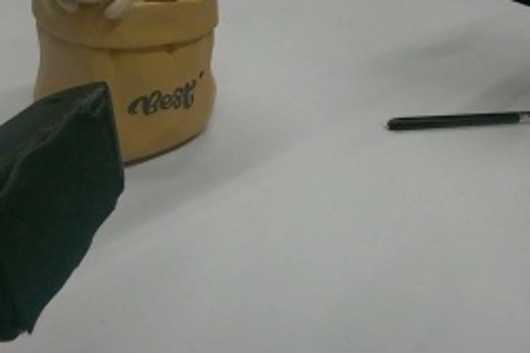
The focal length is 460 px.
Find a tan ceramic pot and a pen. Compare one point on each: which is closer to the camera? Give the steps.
Tan ceramic pot: pixel (144, 51), depth ≈ 18.9 cm
Pen: pixel (497, 118), depth ≈ 30.9 cm
Comparison: 18.9 < 30.9
Answer: tan ceramic pot
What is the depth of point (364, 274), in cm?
18.2
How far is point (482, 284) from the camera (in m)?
0.187
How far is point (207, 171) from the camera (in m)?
0.219
